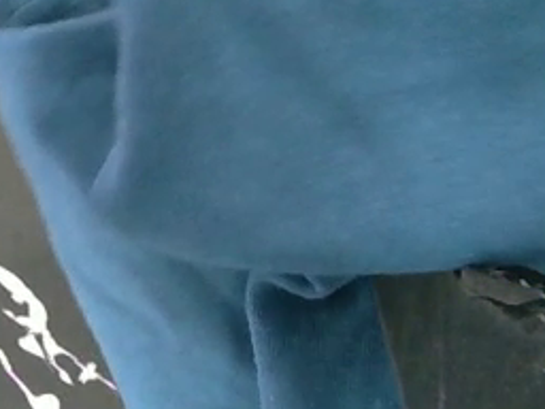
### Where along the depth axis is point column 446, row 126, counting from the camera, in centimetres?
12.3 centimetres.

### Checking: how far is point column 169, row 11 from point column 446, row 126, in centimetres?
4.3 centimetres.

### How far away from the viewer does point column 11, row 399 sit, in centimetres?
20.5 centimetres.

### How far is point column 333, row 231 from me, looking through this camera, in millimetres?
127 millimetres.

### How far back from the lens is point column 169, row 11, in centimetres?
12.0 centimetres.

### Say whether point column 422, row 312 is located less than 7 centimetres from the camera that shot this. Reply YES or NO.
NO.

